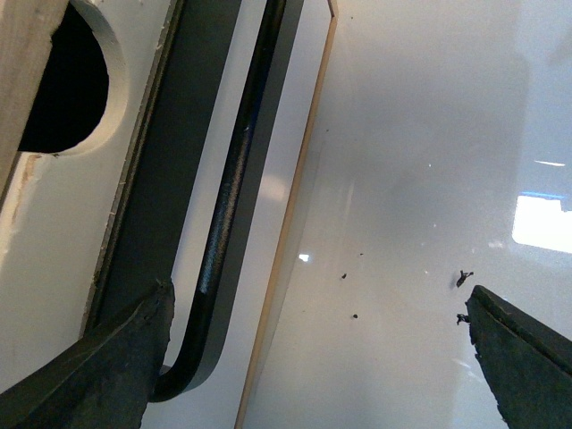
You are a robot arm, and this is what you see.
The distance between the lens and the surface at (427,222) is 25 centimeters.
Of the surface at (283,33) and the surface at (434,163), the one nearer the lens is the surface at (283,33).
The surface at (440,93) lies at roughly 26 centimeters from the camera.
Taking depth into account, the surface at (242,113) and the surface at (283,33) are 3 centimeters apart.
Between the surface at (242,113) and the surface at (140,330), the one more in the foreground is the surface at (140,330).
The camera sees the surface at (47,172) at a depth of 8 centimeters.
